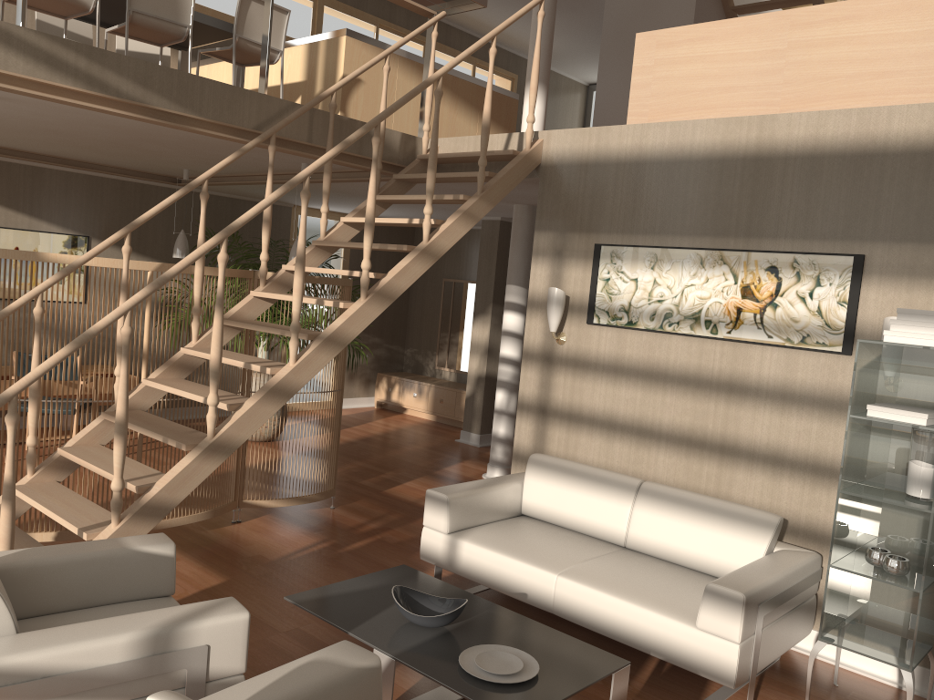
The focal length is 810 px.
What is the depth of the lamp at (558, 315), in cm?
500.7
